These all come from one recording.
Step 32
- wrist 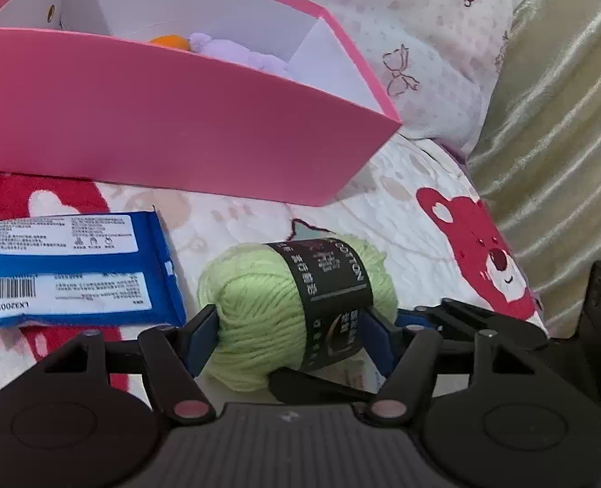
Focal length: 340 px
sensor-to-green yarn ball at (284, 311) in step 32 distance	137 millimeters
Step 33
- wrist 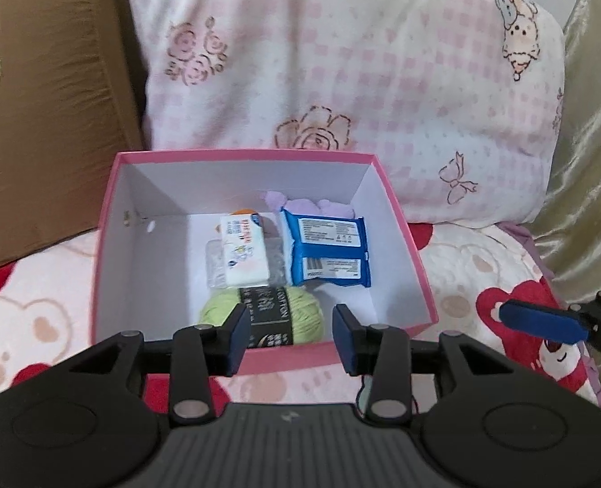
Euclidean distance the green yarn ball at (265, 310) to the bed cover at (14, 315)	299 millimeters
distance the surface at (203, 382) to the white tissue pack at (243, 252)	260 millimeters
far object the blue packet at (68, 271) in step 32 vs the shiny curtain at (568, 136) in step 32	The shiny curtain
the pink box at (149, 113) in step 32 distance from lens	161 millimeters
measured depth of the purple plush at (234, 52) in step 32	293 millimeters
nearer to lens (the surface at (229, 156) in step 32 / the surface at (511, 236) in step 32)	The surface at (229, 156) in step 32
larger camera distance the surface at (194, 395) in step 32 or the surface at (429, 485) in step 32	The surface at (194, 395) in step 32
